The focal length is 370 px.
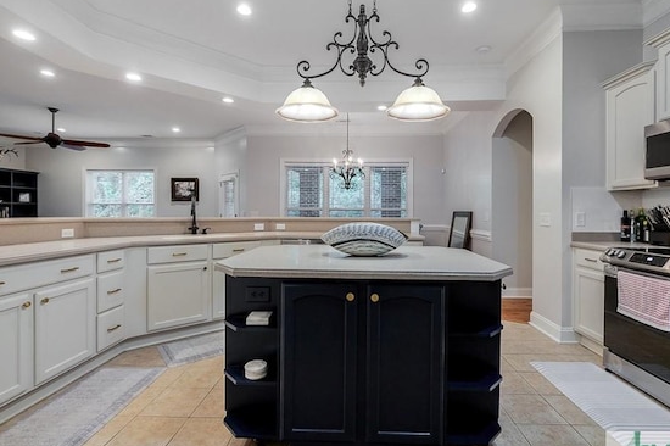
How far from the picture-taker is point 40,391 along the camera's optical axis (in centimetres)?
236

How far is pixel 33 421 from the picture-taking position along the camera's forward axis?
2.13 m

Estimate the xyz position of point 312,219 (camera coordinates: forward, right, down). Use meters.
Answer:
(4.70, -0.28, -0.04)

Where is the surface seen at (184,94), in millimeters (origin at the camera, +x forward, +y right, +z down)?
(4450, -1790, -1530)

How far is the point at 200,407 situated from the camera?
228 centimetres

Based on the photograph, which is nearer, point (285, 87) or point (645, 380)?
point (645, 380)

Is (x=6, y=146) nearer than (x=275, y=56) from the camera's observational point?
No

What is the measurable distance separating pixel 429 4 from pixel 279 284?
2.78 m

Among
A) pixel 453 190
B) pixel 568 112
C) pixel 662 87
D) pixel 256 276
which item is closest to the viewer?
pixel 256 276

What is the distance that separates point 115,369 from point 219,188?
227 inches

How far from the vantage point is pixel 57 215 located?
28.5ft

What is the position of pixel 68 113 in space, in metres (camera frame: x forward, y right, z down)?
(6.25, -4.43, -1.82)

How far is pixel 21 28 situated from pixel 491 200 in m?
5.15

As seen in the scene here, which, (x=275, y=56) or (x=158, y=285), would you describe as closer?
(x=158, y=285)

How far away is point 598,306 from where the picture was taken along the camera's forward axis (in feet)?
9.49

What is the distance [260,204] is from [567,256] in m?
5.23

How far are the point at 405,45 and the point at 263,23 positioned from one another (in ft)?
4.83

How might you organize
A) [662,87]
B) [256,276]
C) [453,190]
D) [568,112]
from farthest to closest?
[453,190] → [568,112] → [662,87] → [256,276]

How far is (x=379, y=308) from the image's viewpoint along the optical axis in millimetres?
1659

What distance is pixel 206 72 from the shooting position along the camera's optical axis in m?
4.23

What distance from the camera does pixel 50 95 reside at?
17.2ft

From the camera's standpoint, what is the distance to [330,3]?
3.18 m

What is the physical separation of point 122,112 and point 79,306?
4.55 metres
